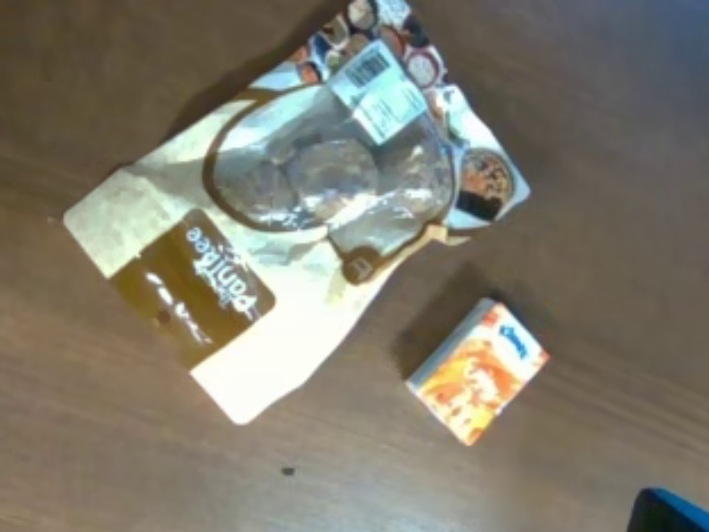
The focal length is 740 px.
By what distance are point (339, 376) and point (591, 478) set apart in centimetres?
19.5

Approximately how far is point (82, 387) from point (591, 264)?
0.332m

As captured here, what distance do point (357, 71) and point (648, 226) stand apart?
229 millimetres

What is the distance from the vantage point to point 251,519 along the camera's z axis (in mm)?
445

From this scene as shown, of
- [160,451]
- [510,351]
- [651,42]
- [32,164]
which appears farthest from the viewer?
[651,42]

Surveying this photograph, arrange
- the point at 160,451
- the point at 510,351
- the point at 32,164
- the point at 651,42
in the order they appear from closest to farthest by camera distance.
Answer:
the point at 32,164 < the point at 160,451 < the point at 510,351 < the point at 651,42

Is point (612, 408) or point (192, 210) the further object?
point (612, 408)

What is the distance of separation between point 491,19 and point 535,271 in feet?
0.527

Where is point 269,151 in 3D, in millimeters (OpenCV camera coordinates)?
(-49, -64, 414)

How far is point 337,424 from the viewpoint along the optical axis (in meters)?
0.457

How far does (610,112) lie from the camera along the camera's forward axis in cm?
50.0

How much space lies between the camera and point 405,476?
474 millimetres

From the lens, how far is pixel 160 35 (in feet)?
1.336

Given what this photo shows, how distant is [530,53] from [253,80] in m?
0.178

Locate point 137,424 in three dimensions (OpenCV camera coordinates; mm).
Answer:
(-127, 92, 419)

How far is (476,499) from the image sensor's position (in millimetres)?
491

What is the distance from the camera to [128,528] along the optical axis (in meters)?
0.422

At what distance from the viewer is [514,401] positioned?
494 mm

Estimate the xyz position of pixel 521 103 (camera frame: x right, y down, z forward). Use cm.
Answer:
(10.3, -10.2, 48.0)

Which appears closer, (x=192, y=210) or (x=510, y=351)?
(x=192, y=210)

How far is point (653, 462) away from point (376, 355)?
0.219 metres

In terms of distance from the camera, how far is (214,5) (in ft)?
1.363

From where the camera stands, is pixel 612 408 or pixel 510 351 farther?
pixel 612 408
